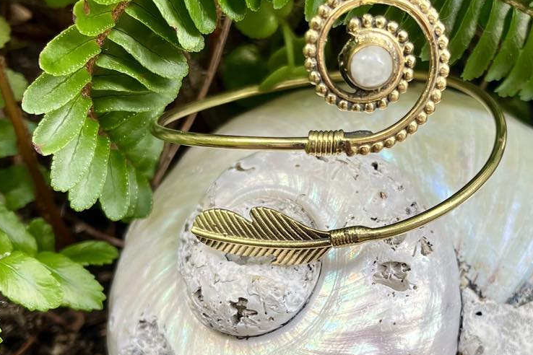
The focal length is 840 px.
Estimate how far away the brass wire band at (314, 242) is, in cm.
17.4
